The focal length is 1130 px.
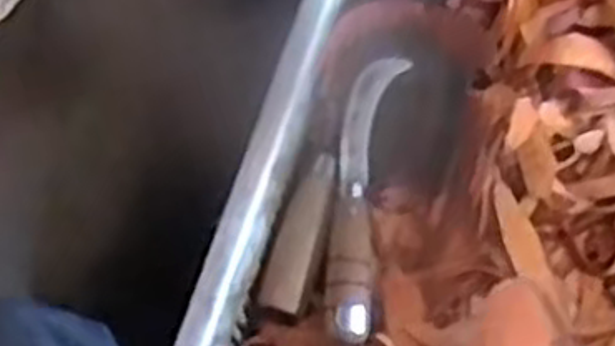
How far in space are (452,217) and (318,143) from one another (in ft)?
0.31

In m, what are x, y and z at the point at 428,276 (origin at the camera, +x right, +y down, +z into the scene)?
(0.071, 0.061, 0.664)

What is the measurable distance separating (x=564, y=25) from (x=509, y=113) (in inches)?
2.42

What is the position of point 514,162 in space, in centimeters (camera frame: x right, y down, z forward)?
(12.0, -0.6, 65.1)

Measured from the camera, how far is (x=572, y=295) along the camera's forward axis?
64.2cm

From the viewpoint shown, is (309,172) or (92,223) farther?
(92,223)

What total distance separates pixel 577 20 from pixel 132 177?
0.46m

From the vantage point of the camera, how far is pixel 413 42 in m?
0.70

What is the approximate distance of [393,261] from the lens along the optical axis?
26.84 inches

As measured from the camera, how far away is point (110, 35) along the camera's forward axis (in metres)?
1.03

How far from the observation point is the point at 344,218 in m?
0.67

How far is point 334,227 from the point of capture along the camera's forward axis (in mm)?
672

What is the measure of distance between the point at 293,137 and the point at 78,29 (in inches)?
16.35

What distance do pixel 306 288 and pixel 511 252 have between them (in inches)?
4.74

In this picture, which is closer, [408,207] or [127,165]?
[408,207]

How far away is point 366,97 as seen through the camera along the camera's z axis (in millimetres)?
697

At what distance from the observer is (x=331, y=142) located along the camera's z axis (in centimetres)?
69.3

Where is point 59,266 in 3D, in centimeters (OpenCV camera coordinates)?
(-20.4, 7.8, 94.2)

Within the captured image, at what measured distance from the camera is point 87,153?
0.97m

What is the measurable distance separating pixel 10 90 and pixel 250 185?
15.14 inches

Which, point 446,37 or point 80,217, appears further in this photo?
point 80,217
